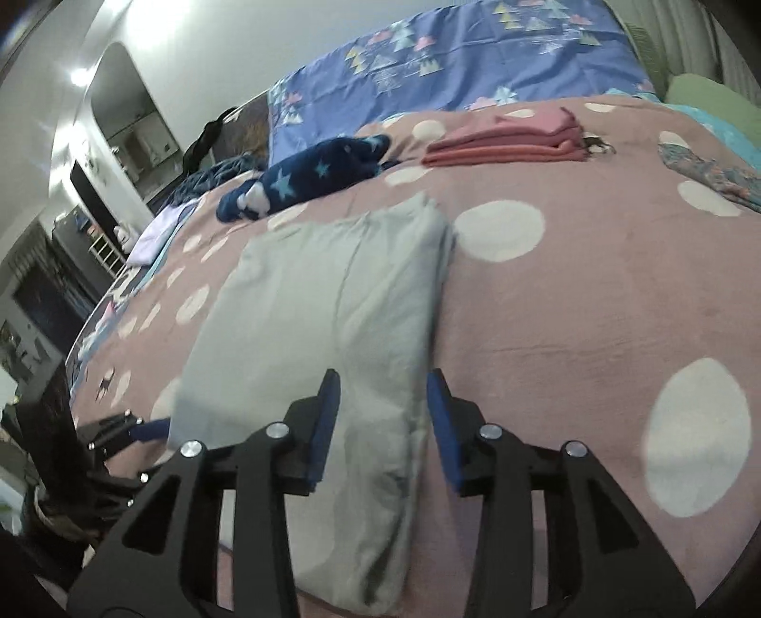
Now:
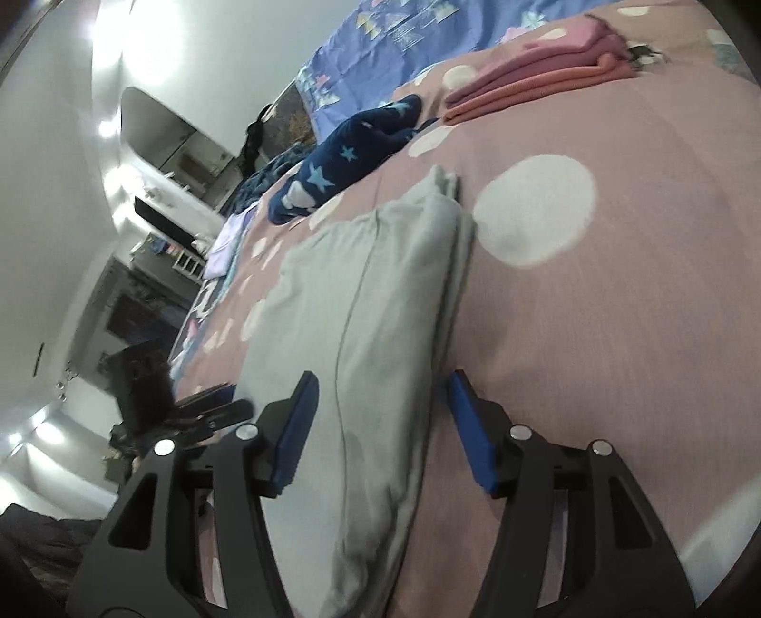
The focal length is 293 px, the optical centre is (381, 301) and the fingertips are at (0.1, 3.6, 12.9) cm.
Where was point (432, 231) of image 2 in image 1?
[426, 233]
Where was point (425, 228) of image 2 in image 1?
[420, 231]
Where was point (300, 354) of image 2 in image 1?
[271, 339]
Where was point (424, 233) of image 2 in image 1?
[420, 234]
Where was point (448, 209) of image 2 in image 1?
[440, 219]
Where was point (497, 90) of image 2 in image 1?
[473, 149]
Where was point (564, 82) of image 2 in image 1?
[527, 155]
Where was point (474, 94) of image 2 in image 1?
[453, 148]
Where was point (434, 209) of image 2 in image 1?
[427, 217]
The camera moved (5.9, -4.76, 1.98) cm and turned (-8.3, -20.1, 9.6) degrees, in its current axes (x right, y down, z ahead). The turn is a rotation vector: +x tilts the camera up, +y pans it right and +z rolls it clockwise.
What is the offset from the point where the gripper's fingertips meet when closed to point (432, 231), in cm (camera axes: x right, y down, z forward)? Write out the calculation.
Same point in image 1: (426, 233)
Lens distortion: small
Without the rotation = (426, 233) rotated by (8.3, 20.1, -9.6) degrees = (529, 157)
Shift in x = 529 − 432 = 97 px
Pixels from centre = 529 − 381 = 148 px
Depth = (focal length × move right − pixels from centre × move ahead) / shift = (293 × 5.9 − 148 × 1.98) / 97 = (1728.7 − 293.04) / 97 = 1435.66 / 97 = 14.8 cm
Right of the camera = (x − centre x) × depth / focal length = (432 − 381) × 14.8 / 293 = 2.6 cm
Down from the camera = (y − centre y) × depth / focal length = (231 − 301) × 14.8 / 293 = -3.5 cm
Offset = (right, down, depth) − fingertips = (2.6, -3.5, 14.8) − (0.1, 3.6, 12.9) = (2.5, -7.1, 1.9) cm
Would closing now pinch that exact spot? no
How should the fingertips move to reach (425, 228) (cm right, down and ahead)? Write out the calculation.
Same point in image 1: (420, 231)
Lens distortion: small
Without the rotation = (420, 231) rotated by (8.3, 20.1, -9.6) degrees = (520, 157)
Shift in x = 520 − 425 = 95 px
Pixels from centre = 520 − 381 = 139 px
Depth = (focal length × move right − pixels from centre × move ahead) / shift = (293 × 5.9 − 139 × 1.98) / 95 = (1728.7 − 275.22) / 95 = 1453.48 / 95 = 15.3 cm
Right of the camera = (x − centre x) × depth / focal length = (425 − 381) × 15.3 / 293 = 2.3 cm
Down from the camera = (y − centre y) × depth / focal length = (228 − 301) × 15.3 / 293 = -3.8 cm
Offset = (right, down, depth) − fingertips = (2.3, -3.8, 15.3) − (0.1, 3.6, 12.9) = (2.2, -7.4, 2.4) cm
Would closing now pinch that exact spot? no
